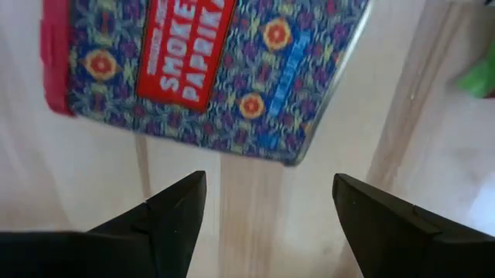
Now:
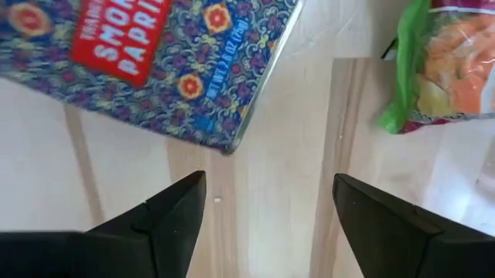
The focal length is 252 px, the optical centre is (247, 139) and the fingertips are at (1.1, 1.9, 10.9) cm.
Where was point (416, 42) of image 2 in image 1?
out of view
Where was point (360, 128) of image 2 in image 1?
[436, 90]
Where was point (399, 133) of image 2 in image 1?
[487, 97]
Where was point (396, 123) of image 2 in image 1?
[485, 87]
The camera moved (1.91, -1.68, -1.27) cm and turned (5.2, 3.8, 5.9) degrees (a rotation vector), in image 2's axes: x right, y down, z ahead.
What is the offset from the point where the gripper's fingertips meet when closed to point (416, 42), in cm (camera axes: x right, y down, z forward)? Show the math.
Same point in image 1: out of view, so can't triangulate
Depth: about 11.7 cm
Right of the camera = (x - centre x) * depth / focal length = (416 - 247) * 11.7 / 252 = 7.8 cm
Down from the camera = (y - centre y) * depth / focal length = (42 - 139) * 11.7 / 252 = -4.5 cm
Offset = (right, down, depth) - fingertips = (7.8, -4.5, 11.7) - (1.1, 1.9, 10.9) = (6.7, -6.4, 0.8) cm
Would the fingertips close on that exact spot? no
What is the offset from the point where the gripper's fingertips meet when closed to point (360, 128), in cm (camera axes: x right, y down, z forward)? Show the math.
Same point in image 1: (436, 90)
Lens distortion: small
With the camera's turn undone = (436, 90) rotated by (-5.2, -3.8, -5.9) degrees = (404, 98)
Shift in x = 404 - 360 = 44 px
Pixels from centre = 404 - 247 = 157 px
Depth = (focal length * move right - pixels from centre * move ahead) / shift = (252 * 1.91 - 157 * (-1.27)) / 44 = (481.32 - (-199.39)) / 44 = 680.71 / 44 = 15.5 cm
Right of the camera = (x - centre x) * depth / focal length = (360 - 247) * 15.5 / 252 = 7.0 cm
Down from the camera = (y - centre y) * depth / focal length = (128 - 139) * 15.5 / 252 = -0.7 cm
Offset = (right, down, depth) - fingertips = (7.0, -0.7, 15.5) - (1.1, 1.9, 10.9) = (5.9, -2.6, 4.6) cm
Would the fingertips close on that exact spot? no
